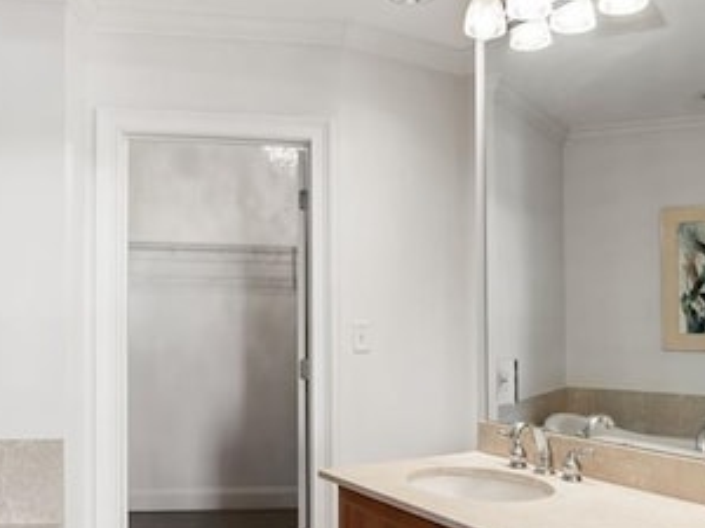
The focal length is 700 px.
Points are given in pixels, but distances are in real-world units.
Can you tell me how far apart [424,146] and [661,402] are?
1625 mm

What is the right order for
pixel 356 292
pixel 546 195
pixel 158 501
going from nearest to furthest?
pixel 546 195 → pixel 356 292 → pixel 158 501

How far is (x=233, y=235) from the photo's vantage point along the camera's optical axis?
15.8 feet

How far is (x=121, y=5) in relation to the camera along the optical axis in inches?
111

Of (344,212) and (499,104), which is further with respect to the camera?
(344,212)

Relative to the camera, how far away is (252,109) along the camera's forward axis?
2.90 metres

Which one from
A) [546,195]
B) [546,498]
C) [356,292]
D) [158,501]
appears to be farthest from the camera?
[158,501]

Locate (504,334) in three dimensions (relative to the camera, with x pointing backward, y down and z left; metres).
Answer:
(-2.31, 0.24, -0.51)

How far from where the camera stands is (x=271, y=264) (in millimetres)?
4900

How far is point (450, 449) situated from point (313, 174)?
1290 mm

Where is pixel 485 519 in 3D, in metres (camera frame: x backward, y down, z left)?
(-1.43, 0.54, -0.28)

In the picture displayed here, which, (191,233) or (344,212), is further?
(191,233)

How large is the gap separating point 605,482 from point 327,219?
1518mm

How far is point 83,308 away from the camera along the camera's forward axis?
2.65 metres

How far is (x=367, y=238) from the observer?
9.54ft

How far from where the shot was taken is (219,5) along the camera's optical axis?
9.20 feet

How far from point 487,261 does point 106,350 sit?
1.48 meters

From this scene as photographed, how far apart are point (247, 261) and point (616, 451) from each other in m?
3.44

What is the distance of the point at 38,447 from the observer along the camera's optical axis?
2.48 meters

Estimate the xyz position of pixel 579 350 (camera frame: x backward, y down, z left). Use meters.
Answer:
(-1.99, 0.25, -0.65)

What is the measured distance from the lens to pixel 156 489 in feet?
15.3

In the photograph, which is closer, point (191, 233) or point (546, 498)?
point (546, 498)

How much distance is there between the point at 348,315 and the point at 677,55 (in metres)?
1.51
